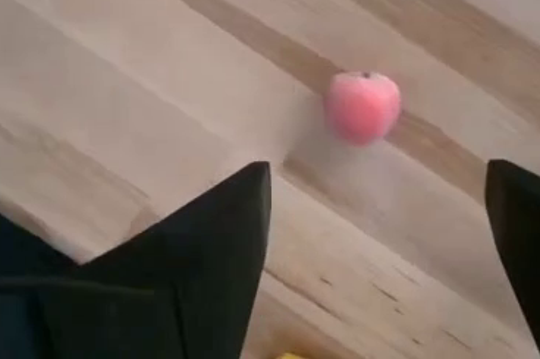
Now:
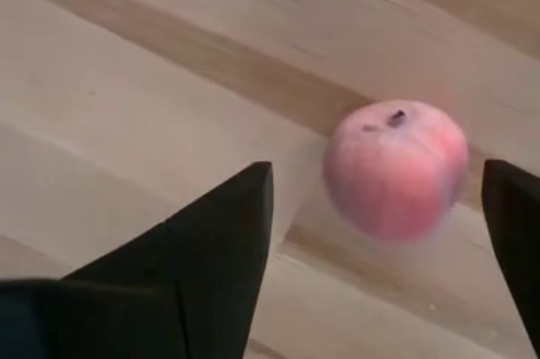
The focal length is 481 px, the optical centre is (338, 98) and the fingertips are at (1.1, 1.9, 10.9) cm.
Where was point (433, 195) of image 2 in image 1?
[380, 117]
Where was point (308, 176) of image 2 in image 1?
[306, 119]
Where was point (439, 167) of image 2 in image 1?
[386, 102]
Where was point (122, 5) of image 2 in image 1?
[217, 3]
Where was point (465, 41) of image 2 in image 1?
[405, 46]
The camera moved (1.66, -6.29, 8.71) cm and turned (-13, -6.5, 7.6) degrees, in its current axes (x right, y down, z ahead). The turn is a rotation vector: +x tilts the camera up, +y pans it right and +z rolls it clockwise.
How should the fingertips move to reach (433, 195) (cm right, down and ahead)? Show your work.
In image 1: (380, 117)
Lens distortion: small
Without the rotation = (380, 117) rotated by (13, 6.5, -7.6) degrees = (432, -3)
Shift in y = -3 − 195 = -198 px
Pixels from centre = -3 − 98 = -101 px
Depth = (focal length × move down − pixels from centre × move ahead) / shift = (481 × (-6.29) − (-101) × 8.71) / (-198) = (-3025.49 − (-879.71)) / (-198) = -2145.78 / (-198) = 10.8 cm
Right of the camera = (x − centre x) × depth / focal length = (433 − 338) × 10.8 / 481 = 2.1 cm
Down from the camera = (y − centre y) × depth / focal length = (195 − 98) × 10.8 / 481 = 2.2 cm
From the fingertips = (right, down, depth) − fingertips = (2.1, 2.2, 10.8) − (1.1, 1.9, 10.9) = (1.0, 0.3, -0.1) cm
Would closing now pinch that exact spot? yes
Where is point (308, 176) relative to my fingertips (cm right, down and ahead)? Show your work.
In image 1: (306, 119)
Lens distortion: small
Without the rotation = (306, 119) rotated by (13, 6.5, -7.6) degrees = (356, 10)
Shift in y = 10 − 176 = -166 px
Pixels from centre = 10 − 98 = -88 px
Depth = (focal length × move down − pixels from centre × move ahead) / shift = (481 × (-6.29) − (-88) × 8.71) / (-166) = (-3025.49 − (-766.48)) / (-166) = -2259.01 / (-166) = 13.6 cm
Right of the camera = (x − centre x) × depth / focal length = (308 − 338) × 13.6 / 481 = -0.8 cm
Down from the camera = (y − centre y) × depth / focal length = (176 − 98) × 13.6 / 481 = 2.2 cm
From the fingertips = (right, down, depth) − fingertips = (-0.8, 2.2, 13.6) − (1.1, 1.9, 10.9) = (-1.9, 0.3, 2.7) cm
Would closing now pinch that exact spot? no
